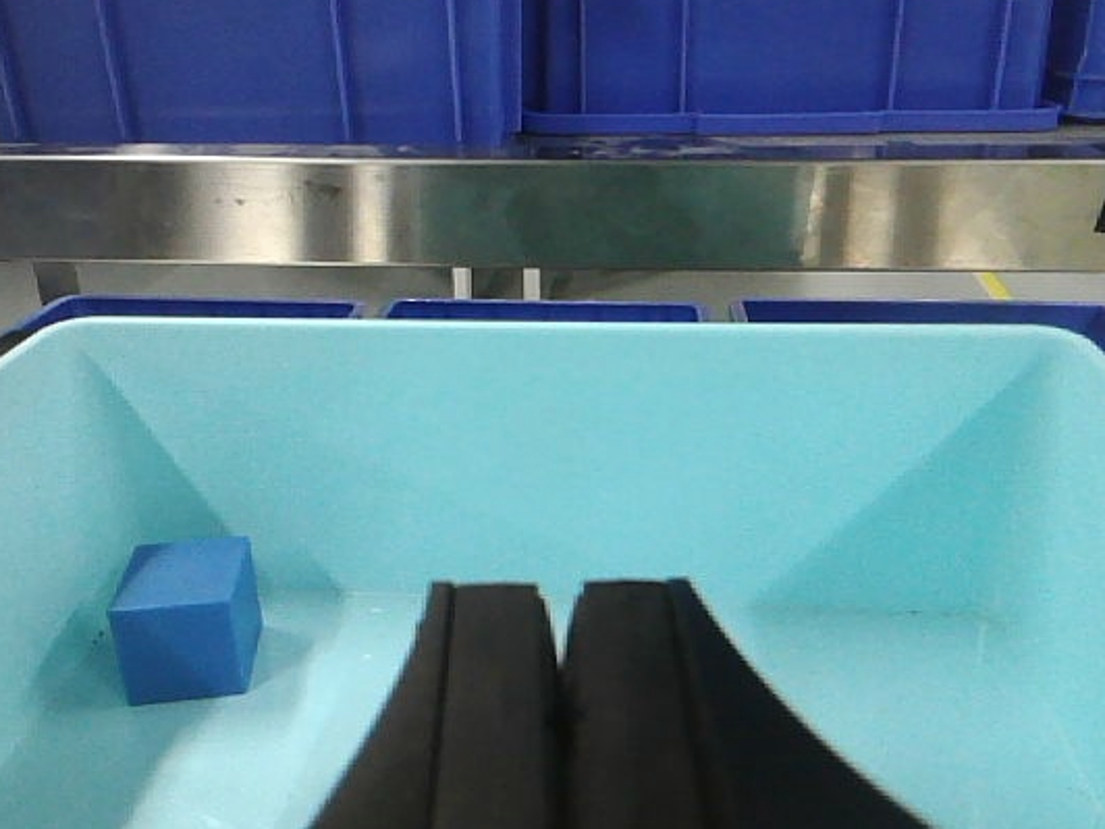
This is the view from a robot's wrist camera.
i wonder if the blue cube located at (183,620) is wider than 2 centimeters Yes.
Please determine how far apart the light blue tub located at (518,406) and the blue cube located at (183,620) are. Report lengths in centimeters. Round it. 12
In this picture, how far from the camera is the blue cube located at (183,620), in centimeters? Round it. 30
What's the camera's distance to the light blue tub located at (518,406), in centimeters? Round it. 33
